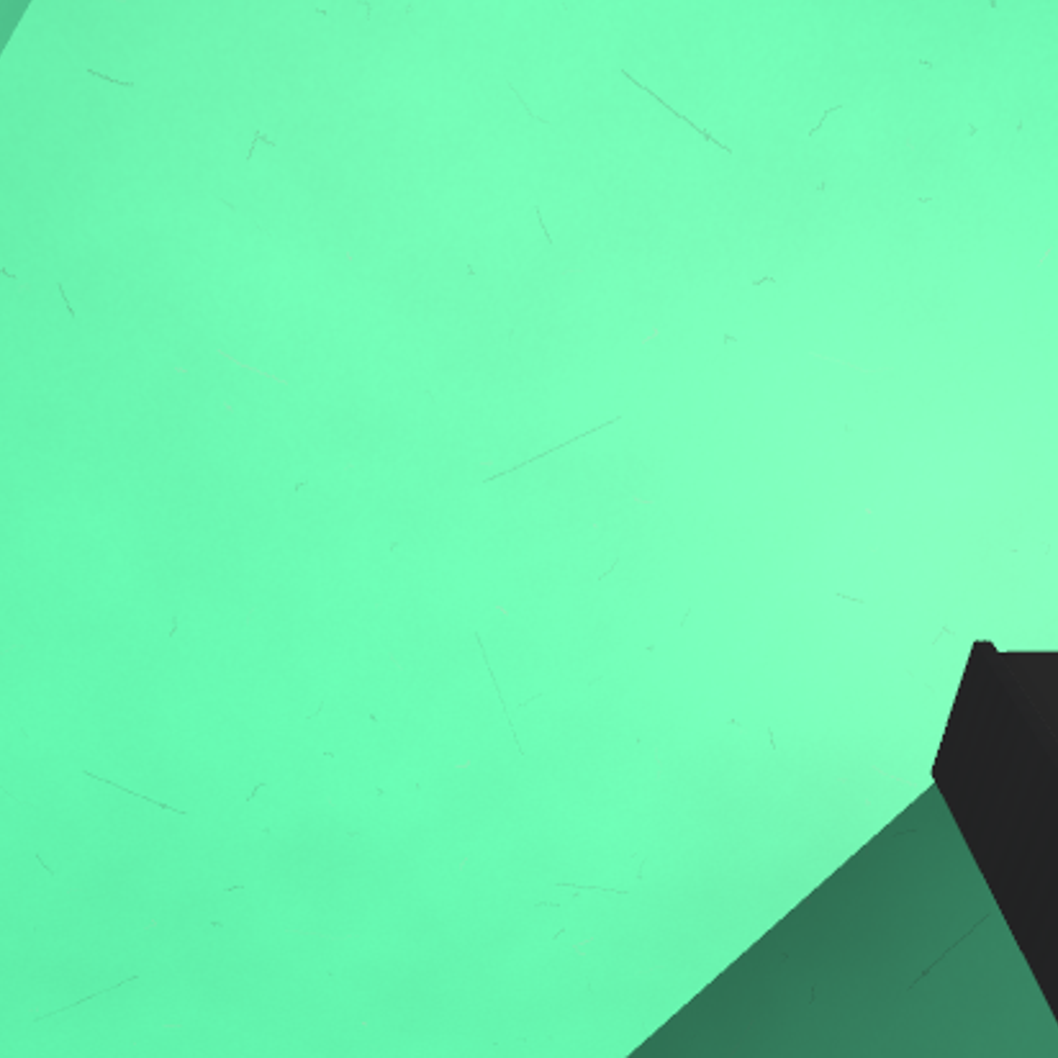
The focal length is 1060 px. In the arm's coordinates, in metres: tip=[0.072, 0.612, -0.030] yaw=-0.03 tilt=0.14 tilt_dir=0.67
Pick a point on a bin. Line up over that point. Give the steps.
Bin: pixel (427, 404)
Where the gripper would land: (405, 471)
Gap right in the image ≈ 0.004 m
Gap up in the image ≈ 0.009 m
Image right, in the arm's axes = (cos(yaw), sin(yaw)) = (cos(-0.03), sin(-0.03)) = (1.000, -0.030)
Image up, in the arm's axes = (-sin(yaw), cos(yaw)) = (0.030, 1.000)
Move = gap right · image right + gap up · image up = 0.004 · (1.000, -0.030) + 0.009 · (0.030, 1.000) = (0.004, 0.009) m
Goal = tip + move = (0.072, 0.612) + (0.004, 0.009) = (0.076, 0.621) m
Distance to move = √(0.004² + 0.009²) = 0.010 m
Lined up before the move (within 0.02 m)? 0.010 < 0.02, so yes
